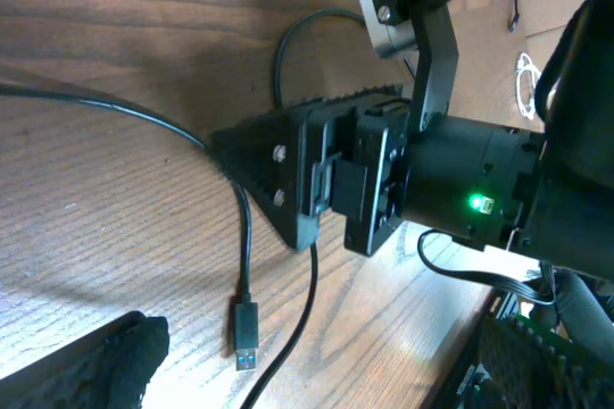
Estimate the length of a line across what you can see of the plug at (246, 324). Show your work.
Physical size: about 4.3 cm
Opposite edges: (246, 300), (246, 369)
Size in pixels = 369 - 300 = 69 px
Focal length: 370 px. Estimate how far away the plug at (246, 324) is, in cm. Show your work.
Depth = focal length * physical size / size in pixels = 370 * 4.3 / 69 = 23.1 cm
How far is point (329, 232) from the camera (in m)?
0.293
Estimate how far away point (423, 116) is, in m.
0.163
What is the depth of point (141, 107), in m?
0.192
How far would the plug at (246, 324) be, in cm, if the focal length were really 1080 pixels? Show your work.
Depth = focal length * physical size / size in pixels = 1080 * 4.3 / 69 = 67.3 cm
